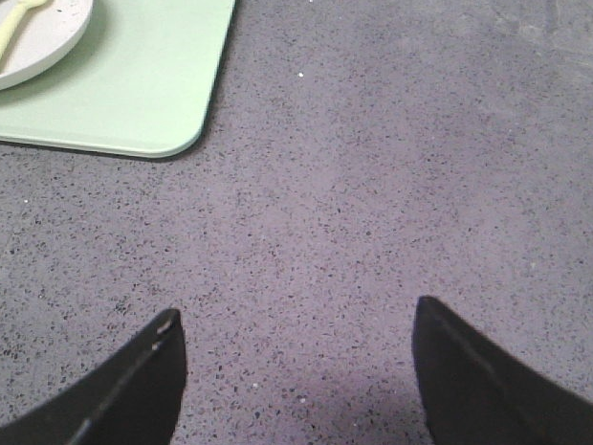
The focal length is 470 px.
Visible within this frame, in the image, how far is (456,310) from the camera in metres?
0.303

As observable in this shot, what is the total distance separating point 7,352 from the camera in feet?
0.882

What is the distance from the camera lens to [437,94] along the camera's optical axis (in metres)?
0.410

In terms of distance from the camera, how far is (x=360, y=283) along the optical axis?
308 millimetres

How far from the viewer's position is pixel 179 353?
106 mm

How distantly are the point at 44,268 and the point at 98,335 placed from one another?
0.060 m

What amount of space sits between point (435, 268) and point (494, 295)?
40 mm

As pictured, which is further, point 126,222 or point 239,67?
point 239,67

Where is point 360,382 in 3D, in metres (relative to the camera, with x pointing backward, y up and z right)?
(-0.275, -0.092, 0.037)

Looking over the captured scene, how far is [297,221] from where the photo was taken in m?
0.330

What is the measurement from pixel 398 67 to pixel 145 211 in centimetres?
25.7

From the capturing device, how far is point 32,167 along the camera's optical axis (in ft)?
1.105

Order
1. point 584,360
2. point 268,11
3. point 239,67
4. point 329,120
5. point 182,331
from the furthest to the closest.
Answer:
point 268,11 → point 239,67 → point 329,120 → point 584,360 → point 182,331

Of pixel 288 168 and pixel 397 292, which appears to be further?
pixel 288 168

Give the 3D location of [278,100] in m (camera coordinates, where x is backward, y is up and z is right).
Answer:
(-0.391, 0.102, -0.015)

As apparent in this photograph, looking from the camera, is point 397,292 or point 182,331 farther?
point 397,292

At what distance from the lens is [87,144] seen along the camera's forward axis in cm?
34.0

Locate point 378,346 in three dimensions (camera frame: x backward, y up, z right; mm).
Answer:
(-287, -75, 49)

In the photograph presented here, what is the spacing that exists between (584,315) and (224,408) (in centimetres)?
23.3

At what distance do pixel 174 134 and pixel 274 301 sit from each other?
153mm

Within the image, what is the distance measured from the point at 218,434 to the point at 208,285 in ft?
0.283

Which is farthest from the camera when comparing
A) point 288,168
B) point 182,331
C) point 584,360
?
point 288,168

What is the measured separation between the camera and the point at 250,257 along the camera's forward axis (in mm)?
312
